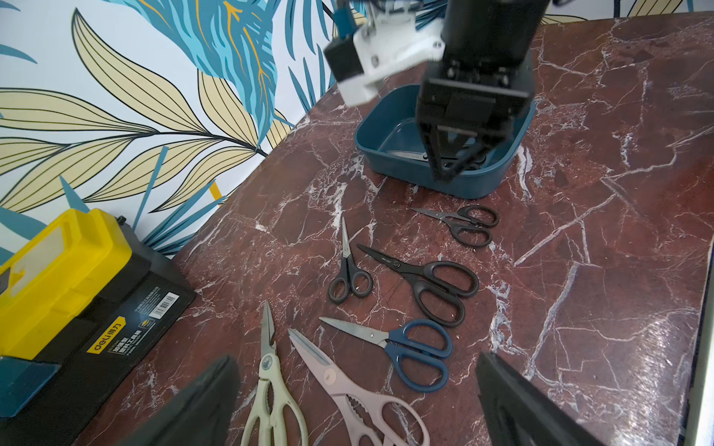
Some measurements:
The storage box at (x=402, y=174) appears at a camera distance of 39 centimetres.
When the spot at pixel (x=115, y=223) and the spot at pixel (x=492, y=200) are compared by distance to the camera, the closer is the spot at pixel (x=492, y=200).
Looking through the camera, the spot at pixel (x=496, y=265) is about 30 centimetres away.
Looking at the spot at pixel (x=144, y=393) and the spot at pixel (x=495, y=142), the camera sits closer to the spot at pixel (x=495, y=142).
